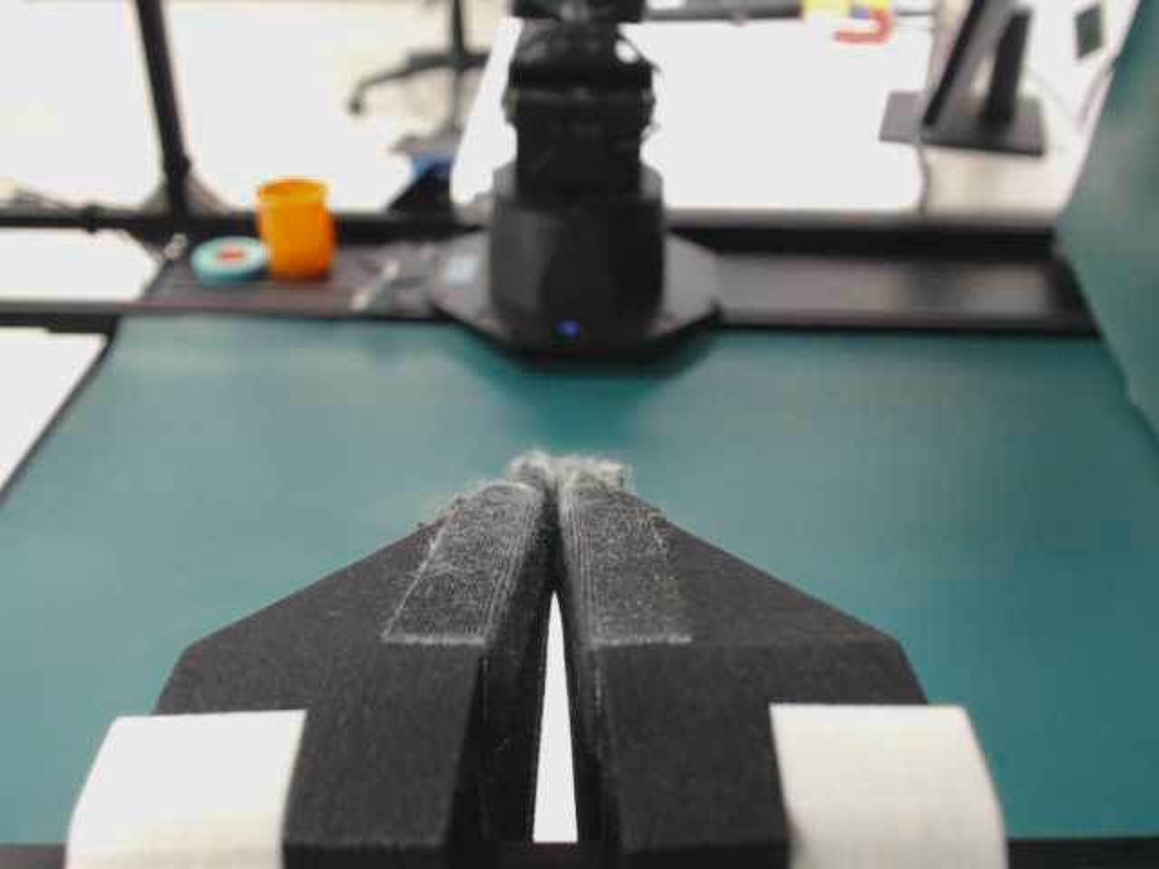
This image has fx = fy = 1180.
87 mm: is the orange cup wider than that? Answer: nope
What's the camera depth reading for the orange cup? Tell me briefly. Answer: Approximately 884 mm.
